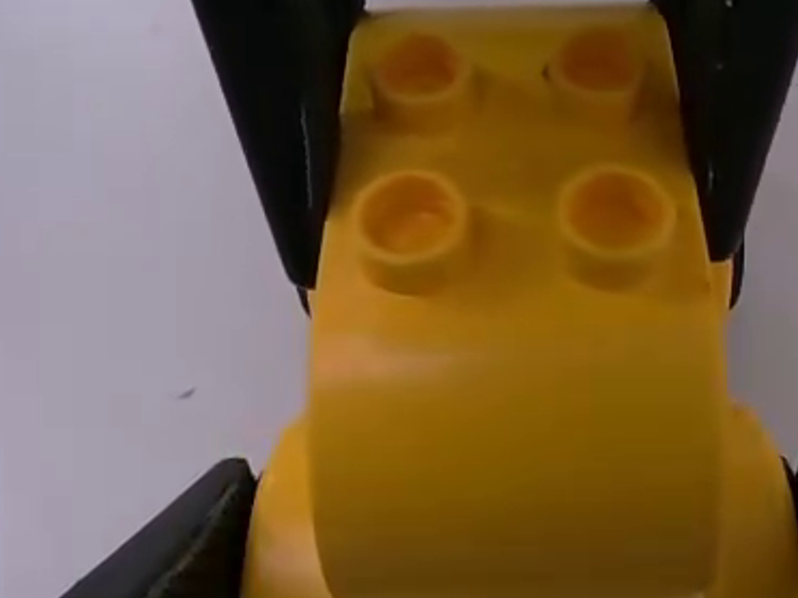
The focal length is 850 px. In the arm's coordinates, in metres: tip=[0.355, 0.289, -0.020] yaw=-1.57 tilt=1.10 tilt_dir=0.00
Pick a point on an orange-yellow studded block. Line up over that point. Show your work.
Orange-yellow studded block: at (517, 371)
Where the gripper would land: (529, 506)
Gap right in the image ≈ -0.001 m
Gap up in the image ≈ 0.001 m
Image right, in the arm's axes = (cos(yaw), sin(yaw)) = (cos(-1.57), sin(-1.57)) = (0.001, -1.000)
Image up, in the arm's axes = (-sin(yaw), cos(yaw)) = (1.000, 0.001)
Move = gap right * image right + gap up * image up = -0.001 * (0.001, -1.000) + 0.001 * (1.000, 0.001) = (0.001, 0.001) m
New position = tip + move = (0.355, 0.289) + (0.001, 0.001) = (0.356, 0.290) m
Length of the move = sqrt(0.001^2 + 0.001^2) = 0.001 m
Lined up before the move (within 0.02 m)? 0.001 < 0.02, so yes
